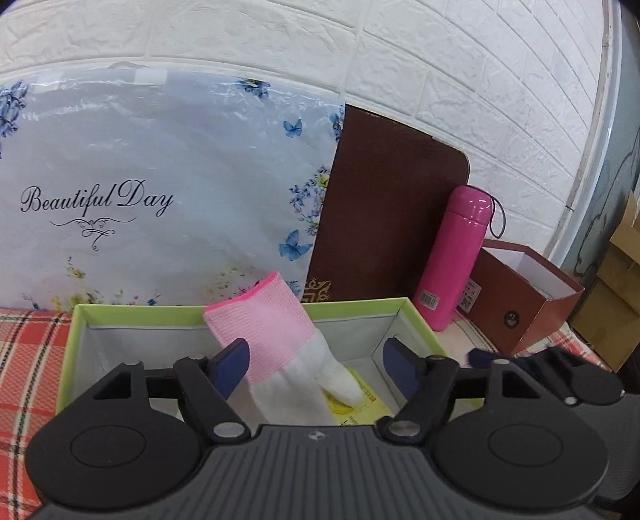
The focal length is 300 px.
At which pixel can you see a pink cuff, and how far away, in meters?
[276, 332], 0.198 meters

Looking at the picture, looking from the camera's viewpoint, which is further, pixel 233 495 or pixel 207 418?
pixel 207 418

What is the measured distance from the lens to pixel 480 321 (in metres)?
0.409

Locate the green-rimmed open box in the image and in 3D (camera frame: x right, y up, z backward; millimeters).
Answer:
(180, 317), at (-95, -33, -191)

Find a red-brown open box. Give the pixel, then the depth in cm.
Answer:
(528, 296), 33.2 cm

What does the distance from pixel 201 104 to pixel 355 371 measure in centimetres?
29.1

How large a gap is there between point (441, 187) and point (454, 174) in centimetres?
2.8

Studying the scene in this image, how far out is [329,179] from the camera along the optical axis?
299 millimetres

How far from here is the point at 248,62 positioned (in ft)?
0.735

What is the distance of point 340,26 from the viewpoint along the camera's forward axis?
0.744 feet

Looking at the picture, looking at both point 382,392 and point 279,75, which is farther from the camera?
point 382,392

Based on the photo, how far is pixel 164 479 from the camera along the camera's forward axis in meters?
0.041

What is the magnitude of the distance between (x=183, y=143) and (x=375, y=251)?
257 millimetres

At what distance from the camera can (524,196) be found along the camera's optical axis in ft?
1.560

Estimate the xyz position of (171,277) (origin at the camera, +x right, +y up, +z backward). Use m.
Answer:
(-0.153, -0.008, -0.291)

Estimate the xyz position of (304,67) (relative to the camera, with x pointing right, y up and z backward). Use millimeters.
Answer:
(-11, 200, -244)

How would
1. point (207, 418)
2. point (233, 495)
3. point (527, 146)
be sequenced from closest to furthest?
point (233, 495) < point (207, 418) < point (527, 146)

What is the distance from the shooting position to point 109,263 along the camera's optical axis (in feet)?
0.833

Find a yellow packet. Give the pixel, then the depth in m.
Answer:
(363,408), 0.238 m

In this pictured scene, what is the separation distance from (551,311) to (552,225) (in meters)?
0.399

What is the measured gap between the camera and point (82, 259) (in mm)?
238
